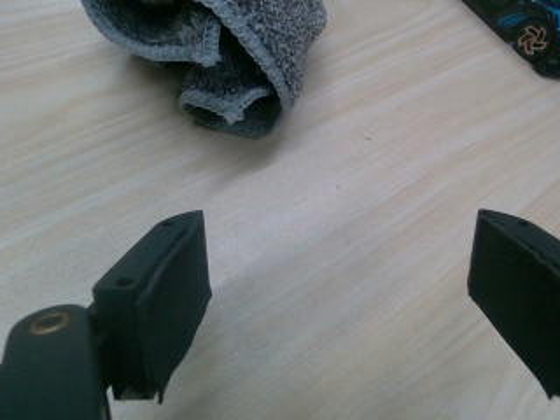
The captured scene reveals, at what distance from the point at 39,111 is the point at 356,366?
15.1 centimetres

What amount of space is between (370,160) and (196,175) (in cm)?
7.5

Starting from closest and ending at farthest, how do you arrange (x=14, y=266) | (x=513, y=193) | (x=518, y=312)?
(x=518, y=312) → (x=14, y=266) → (x=513, y=193)

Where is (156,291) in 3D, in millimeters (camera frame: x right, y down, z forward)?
(-22, 15, 70)

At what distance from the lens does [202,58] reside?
12.2 centimetres

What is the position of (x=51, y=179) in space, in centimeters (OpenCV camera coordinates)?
(-8.1, -1.1, 13.9)

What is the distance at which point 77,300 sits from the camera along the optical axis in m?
0.123

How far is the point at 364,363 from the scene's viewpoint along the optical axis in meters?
0.130

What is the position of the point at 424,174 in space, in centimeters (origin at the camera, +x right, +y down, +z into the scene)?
(6.6, -1.6, 17.1)

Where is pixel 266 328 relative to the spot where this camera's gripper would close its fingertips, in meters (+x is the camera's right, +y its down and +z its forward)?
(-0.020, 0.033, 0.017)

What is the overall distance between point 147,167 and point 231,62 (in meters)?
0.051

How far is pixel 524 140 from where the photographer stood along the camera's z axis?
0.633 ft

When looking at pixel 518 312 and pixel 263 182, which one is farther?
pixel 263 182

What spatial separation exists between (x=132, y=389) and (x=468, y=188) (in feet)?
0.523

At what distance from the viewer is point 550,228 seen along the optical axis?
0.171 meters

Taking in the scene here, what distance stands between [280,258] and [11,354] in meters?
0.092

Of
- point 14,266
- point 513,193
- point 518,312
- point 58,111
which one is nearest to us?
point 518,312

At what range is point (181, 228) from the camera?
86 mm

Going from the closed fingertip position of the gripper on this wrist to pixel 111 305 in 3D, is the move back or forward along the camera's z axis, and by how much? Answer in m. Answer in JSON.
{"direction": "back", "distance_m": 0.047}

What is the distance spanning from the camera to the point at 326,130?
171 millimetres

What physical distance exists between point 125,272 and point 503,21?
25.7cm

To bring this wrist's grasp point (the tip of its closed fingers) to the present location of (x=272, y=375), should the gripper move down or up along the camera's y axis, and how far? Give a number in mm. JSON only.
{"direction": "down", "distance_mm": 46}

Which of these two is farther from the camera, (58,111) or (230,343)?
(58,111)

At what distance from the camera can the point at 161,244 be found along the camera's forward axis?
0.259ft

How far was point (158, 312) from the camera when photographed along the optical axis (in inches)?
2.79

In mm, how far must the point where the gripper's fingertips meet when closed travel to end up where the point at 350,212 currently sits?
45
